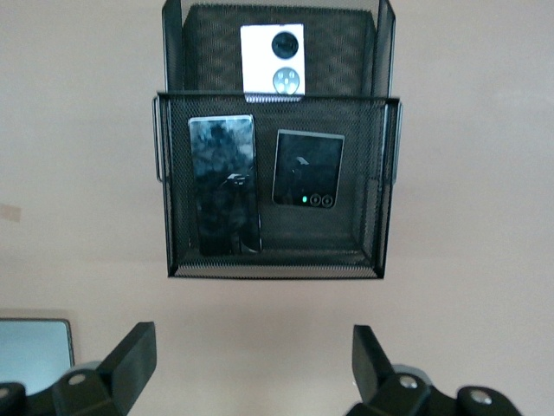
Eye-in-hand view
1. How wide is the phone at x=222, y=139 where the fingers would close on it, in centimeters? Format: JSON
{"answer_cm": 7.1}
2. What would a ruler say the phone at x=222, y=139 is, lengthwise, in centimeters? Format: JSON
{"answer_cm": 15.7}
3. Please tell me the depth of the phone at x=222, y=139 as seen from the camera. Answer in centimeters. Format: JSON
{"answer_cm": 36.8}
